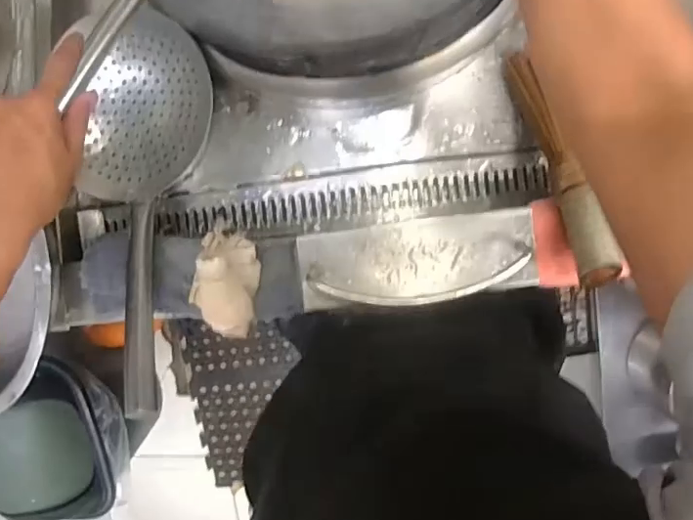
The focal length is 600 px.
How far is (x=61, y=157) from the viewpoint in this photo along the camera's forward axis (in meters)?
0.343

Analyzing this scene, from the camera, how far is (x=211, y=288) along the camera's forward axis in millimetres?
608

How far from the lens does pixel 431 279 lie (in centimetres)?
61.1

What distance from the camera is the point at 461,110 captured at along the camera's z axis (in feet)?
2.327

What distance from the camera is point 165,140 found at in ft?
2.264

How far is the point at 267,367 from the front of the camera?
1.466 m

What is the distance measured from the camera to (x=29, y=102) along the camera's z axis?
1.089ft

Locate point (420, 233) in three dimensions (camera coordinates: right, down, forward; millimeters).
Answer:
(77, -28, 623)

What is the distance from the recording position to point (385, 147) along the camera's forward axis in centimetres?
71.9

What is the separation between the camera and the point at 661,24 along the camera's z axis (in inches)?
9.70
